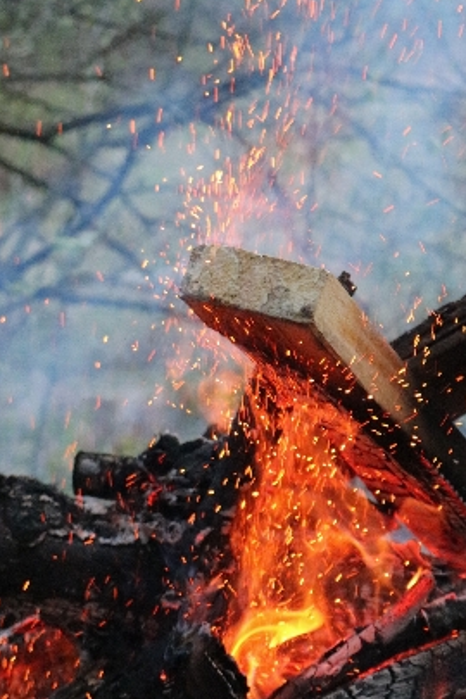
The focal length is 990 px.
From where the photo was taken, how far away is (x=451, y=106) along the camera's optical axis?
580cm

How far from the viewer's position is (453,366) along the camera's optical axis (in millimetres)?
2415

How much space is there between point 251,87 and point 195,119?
1.24 feet

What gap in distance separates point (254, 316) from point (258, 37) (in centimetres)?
385

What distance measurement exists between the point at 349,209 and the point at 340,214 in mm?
59

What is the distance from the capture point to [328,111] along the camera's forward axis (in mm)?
5664

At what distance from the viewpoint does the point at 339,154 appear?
561cm

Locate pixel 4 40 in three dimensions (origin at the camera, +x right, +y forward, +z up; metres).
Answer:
(-1.21, 5.32, 1.64)

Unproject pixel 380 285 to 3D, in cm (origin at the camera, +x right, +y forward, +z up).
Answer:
(82, 548, 36)

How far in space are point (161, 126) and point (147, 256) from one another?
733 millimetres

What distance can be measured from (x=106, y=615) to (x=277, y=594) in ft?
1.89

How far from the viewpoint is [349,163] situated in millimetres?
5597

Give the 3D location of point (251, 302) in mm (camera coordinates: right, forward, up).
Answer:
(39, 2109, 99)

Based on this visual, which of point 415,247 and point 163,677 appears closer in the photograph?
point 163,677

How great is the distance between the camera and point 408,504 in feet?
10.1

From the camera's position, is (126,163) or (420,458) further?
(126,163)

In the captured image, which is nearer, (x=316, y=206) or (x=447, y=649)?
(x=447, y=649)

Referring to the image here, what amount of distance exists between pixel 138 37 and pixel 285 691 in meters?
3.96

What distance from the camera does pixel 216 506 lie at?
10.1ft

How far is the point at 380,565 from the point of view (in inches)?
132

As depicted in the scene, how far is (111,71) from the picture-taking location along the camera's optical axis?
546 cm
